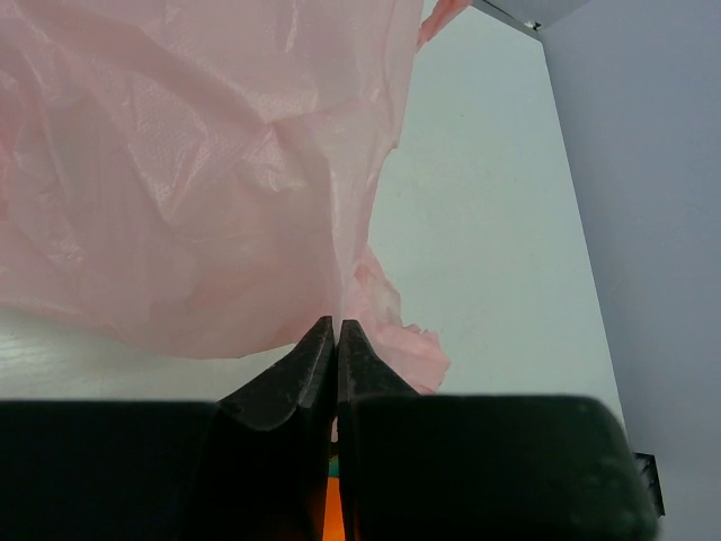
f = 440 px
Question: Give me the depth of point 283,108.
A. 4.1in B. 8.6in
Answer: B.

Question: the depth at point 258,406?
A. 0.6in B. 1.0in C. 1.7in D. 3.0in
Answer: D.

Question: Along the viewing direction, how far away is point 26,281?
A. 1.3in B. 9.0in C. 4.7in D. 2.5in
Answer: B.

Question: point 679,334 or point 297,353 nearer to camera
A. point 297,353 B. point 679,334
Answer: A.

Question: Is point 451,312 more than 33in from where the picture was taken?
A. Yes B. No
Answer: B.

